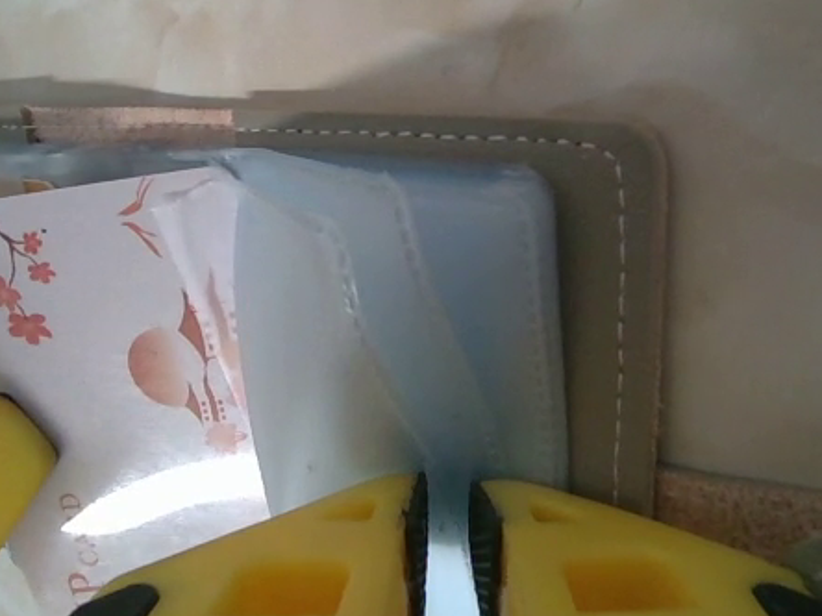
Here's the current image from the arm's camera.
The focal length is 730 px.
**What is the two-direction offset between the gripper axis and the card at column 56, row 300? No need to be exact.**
Left by 2 inches; up by 1 inch

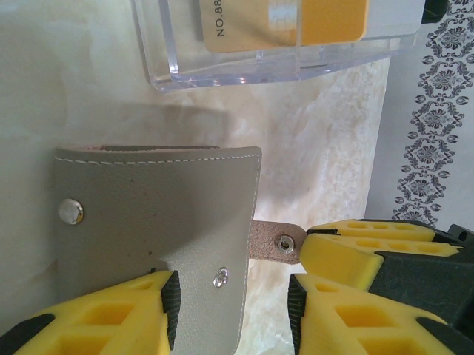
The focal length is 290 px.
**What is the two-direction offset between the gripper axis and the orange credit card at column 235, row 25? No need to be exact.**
Right by 0 inches; up by 3 inches

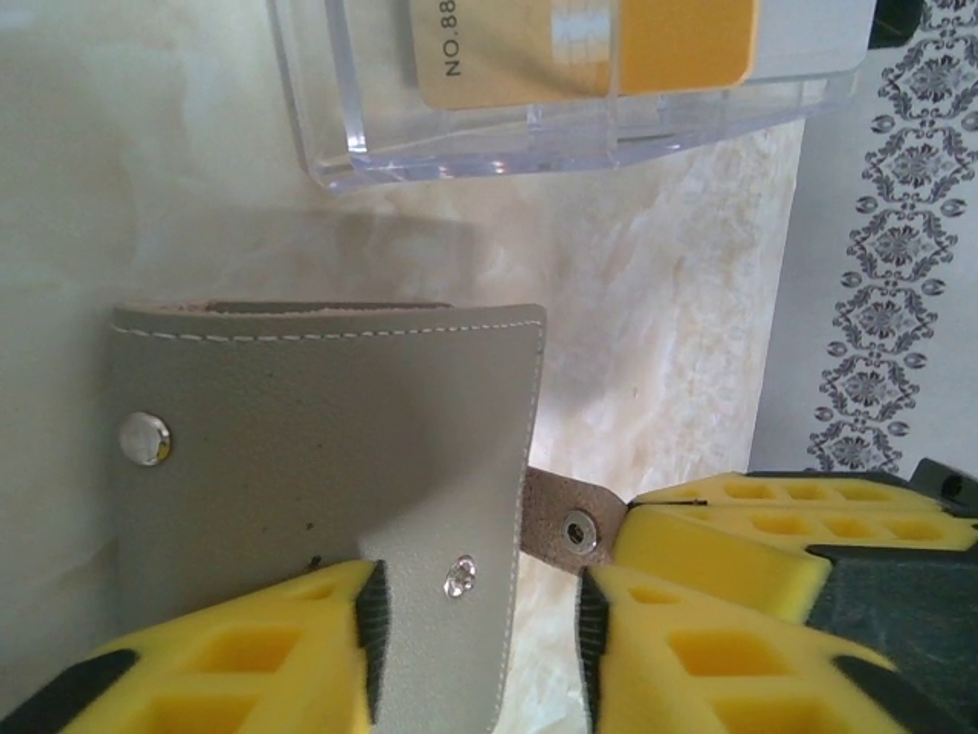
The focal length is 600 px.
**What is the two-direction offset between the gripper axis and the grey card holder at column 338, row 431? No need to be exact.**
Left by 1 inch; up by 1 inch

